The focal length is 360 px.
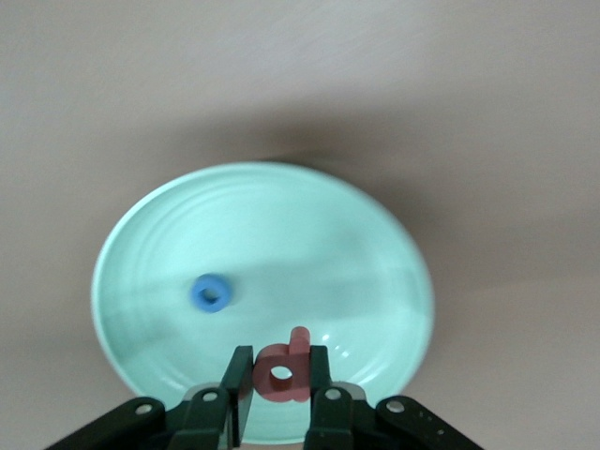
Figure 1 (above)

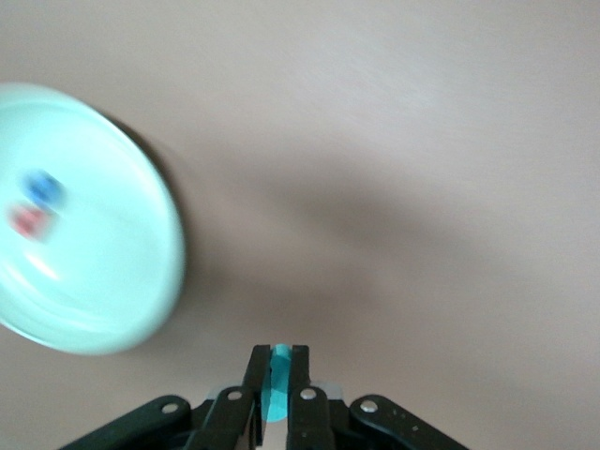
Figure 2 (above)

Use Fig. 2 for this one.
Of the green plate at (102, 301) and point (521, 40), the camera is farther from the green plate at (102, 301).
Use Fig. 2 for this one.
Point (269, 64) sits 241 mm from the camera.
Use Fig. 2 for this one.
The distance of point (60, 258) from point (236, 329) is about 158 mm.
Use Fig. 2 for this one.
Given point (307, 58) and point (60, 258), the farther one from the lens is point (60, 258).
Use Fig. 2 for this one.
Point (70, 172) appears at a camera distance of 276 mm.
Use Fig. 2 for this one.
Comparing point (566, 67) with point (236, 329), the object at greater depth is point (236, 329).
